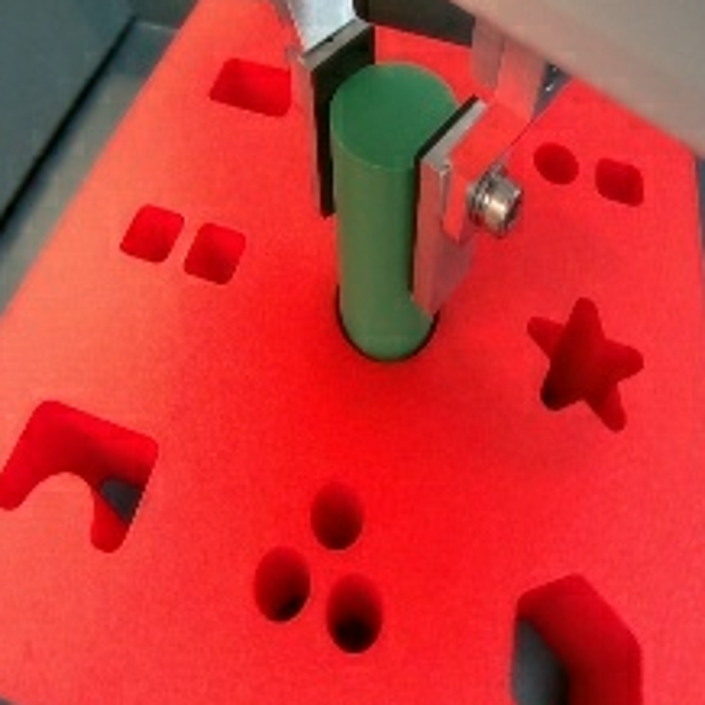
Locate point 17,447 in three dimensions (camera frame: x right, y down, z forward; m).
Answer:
(-0.096, 0.021, 0.146)

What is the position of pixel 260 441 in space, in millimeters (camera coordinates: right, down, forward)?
(-27, 19, 147)

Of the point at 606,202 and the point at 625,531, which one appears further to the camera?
the point at 606,202

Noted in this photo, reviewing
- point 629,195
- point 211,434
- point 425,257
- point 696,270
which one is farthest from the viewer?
point 629,195

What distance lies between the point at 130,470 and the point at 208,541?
4.5 cm

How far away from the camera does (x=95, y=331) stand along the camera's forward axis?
0.161m

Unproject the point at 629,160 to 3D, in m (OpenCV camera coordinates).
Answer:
(0.110, -0.058, 0.197)

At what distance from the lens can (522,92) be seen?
0.326 ft

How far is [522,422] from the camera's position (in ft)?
0.494

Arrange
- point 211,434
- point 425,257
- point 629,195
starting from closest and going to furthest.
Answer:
1. point 425,257
2. point 211,434
3. point 629,195

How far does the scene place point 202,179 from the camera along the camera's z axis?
7.41 inches

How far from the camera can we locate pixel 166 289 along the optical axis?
0.168m

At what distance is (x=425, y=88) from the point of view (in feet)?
0.418

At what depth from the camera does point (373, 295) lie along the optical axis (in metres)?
0.143

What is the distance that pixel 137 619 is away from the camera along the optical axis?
0.418 feet

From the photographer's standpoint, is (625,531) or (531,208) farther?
(531,208)

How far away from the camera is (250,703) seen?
120 millimetres

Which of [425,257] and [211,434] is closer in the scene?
[425,257]

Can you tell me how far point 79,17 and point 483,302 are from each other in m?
0.265

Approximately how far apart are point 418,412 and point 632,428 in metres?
0.065

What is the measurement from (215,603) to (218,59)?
0.170 meters

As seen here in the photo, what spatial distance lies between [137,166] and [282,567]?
0.414ft

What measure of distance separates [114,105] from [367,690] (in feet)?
0.870
